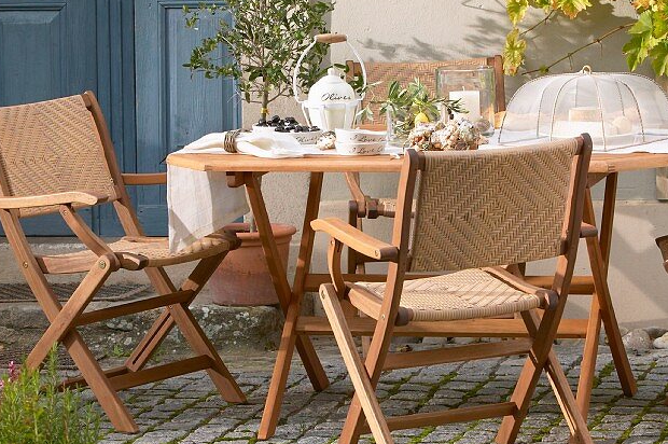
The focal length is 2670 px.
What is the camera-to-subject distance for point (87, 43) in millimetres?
13684

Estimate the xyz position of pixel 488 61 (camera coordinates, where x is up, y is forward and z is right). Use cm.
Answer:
(66, 1105, 64)

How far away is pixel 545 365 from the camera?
810 centimetres

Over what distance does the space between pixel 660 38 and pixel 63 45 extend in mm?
3528

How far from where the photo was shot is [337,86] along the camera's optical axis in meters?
9.12

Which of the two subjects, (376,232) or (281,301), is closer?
(281,301)

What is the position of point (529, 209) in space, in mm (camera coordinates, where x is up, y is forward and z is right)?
(35, 7568, 555)

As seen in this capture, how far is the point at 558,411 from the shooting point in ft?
30.6

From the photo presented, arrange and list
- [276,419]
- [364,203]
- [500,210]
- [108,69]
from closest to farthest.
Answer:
1. [500,210]
2. [276,419]
3. [364,203]
4. [108,69]

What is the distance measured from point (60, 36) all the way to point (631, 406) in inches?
200

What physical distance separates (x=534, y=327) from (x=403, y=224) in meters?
1.01

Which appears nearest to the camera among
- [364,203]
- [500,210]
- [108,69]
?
[500,210]

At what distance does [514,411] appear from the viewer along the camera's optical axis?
827 cm

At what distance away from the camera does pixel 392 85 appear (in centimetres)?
908

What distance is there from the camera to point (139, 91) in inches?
525

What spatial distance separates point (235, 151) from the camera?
8948 mm

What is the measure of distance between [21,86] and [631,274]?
11.4 feet

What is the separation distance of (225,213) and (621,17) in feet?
11.5

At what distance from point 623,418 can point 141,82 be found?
4769 millimetres

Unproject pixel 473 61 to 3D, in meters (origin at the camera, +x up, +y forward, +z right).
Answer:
(0.65, 10.89, 0.57)

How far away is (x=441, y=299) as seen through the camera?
7.94m

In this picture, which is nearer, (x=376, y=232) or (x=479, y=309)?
(x=479, y=309)
